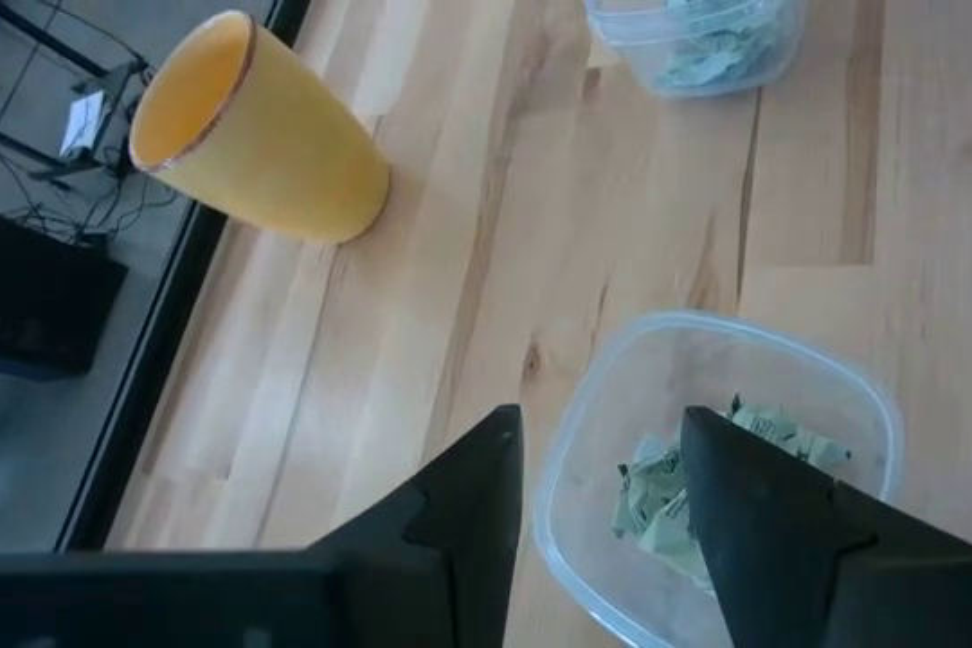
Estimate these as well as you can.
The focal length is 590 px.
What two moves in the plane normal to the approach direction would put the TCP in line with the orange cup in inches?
5.6 left, then 1.9 up
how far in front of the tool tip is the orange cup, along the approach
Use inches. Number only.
6.6
